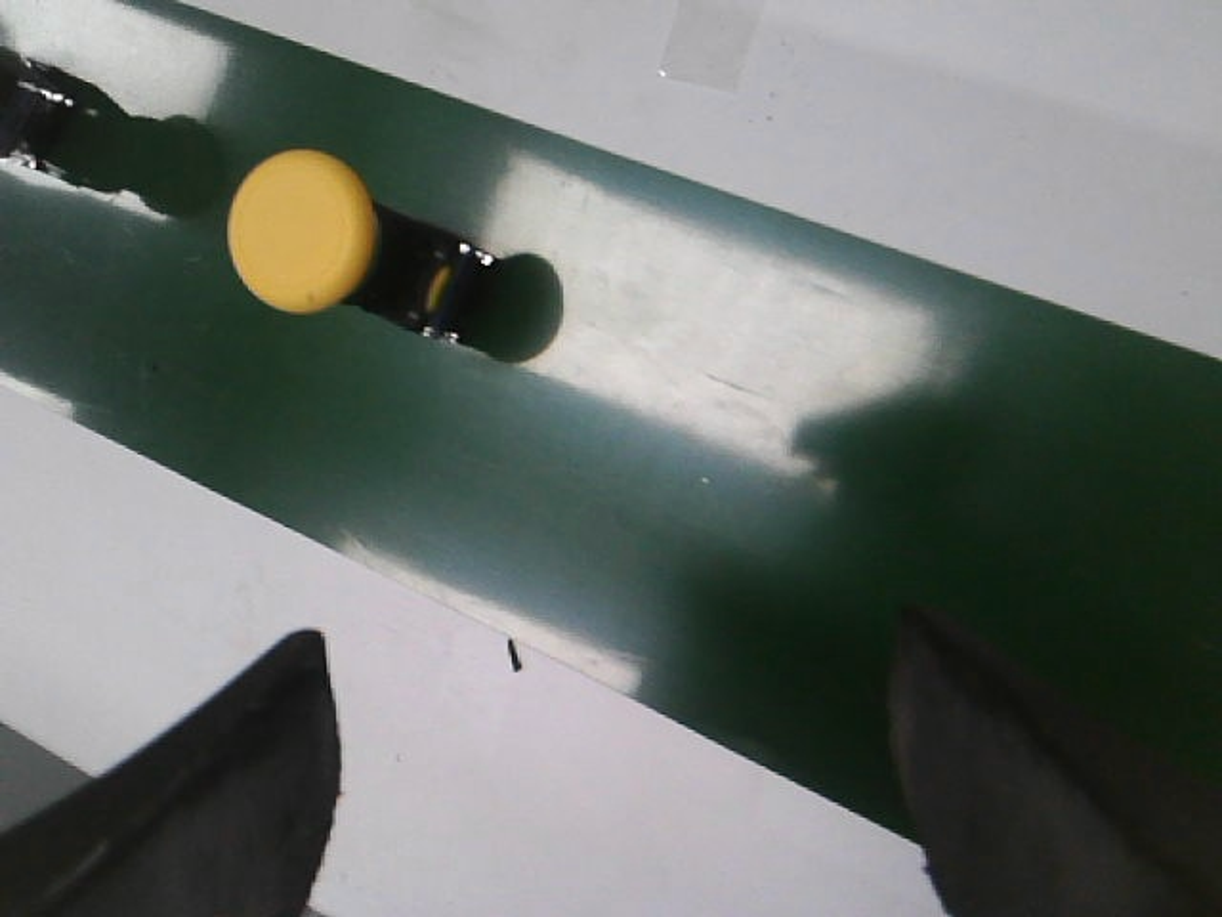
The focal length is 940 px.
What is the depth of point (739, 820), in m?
0.34
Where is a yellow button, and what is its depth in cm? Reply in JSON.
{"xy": [302, 224], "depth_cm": 20.8}
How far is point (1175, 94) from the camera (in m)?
0.31
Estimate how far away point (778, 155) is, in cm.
33.9
